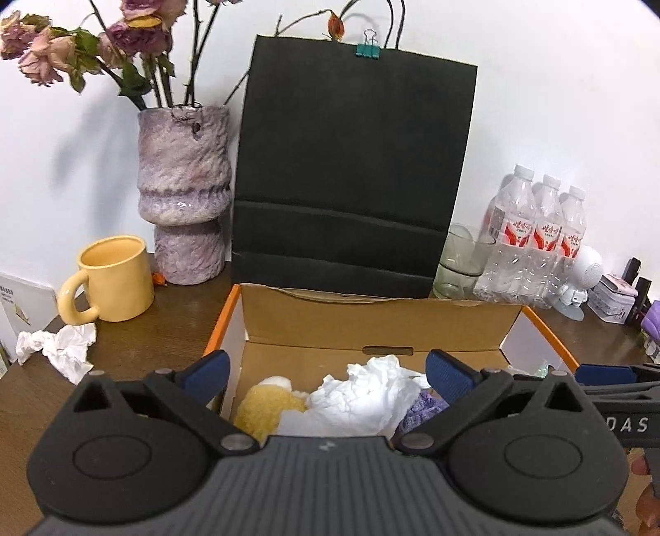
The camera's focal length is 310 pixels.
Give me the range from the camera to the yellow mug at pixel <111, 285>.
About 288 mm.
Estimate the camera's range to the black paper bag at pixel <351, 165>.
About 322 mm.
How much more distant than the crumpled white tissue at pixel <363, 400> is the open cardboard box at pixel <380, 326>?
About 162 mm.
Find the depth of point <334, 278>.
About 380 mm.
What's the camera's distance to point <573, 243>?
About 396 mm.
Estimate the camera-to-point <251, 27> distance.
About 325 mm.
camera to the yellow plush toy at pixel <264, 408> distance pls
About 191 mm.
